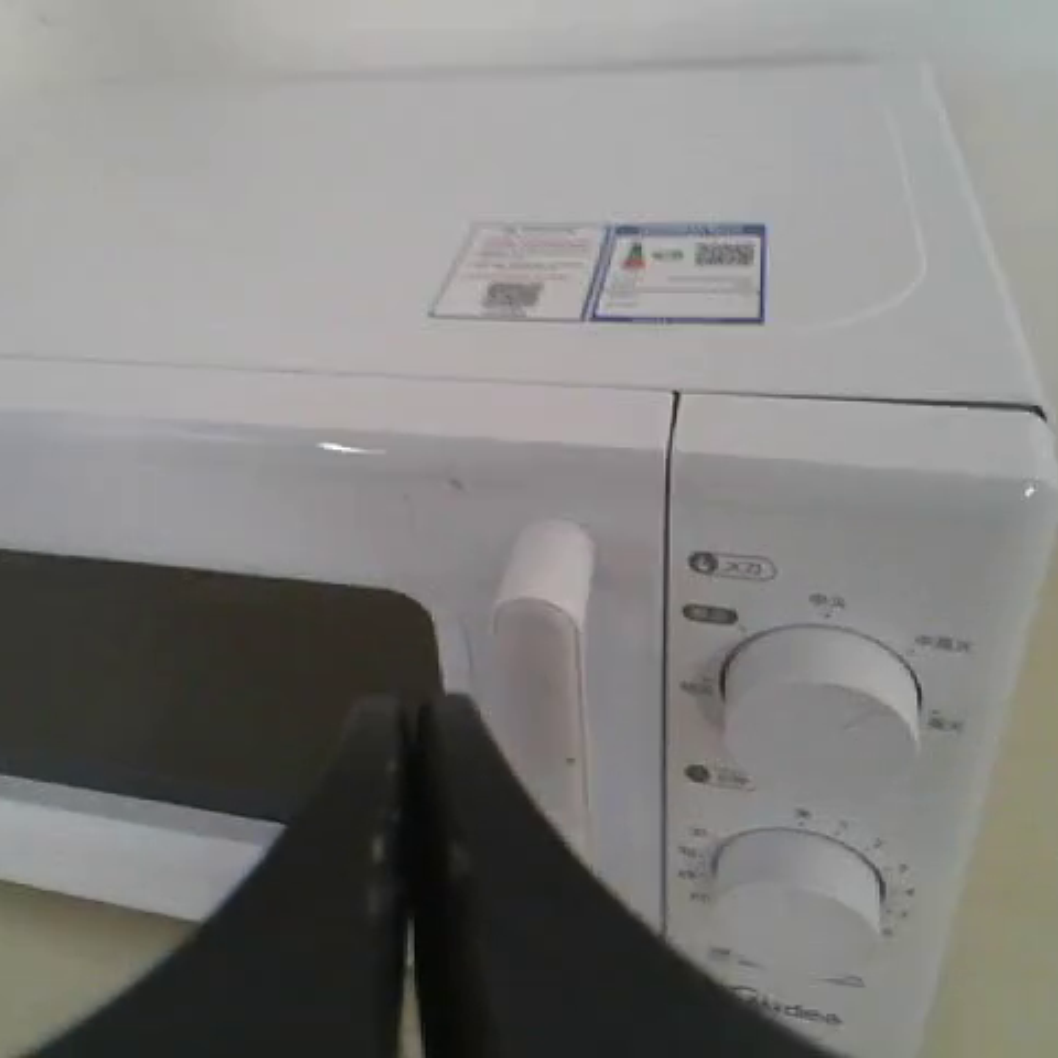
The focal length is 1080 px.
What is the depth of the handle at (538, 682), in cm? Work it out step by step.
Actual size ≈ 2.0 cm
Edge pixels: (499, 681), (583, 684)
Apparent size = √((583 − 499)² + (684 − 681)²) = 84 px
Distance = focal length × actual size / apparent size = 1080 × 2.0 / 84 = 25.7 cm
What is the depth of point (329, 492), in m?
0.287
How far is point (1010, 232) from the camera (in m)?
0.507
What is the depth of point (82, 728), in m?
0.405
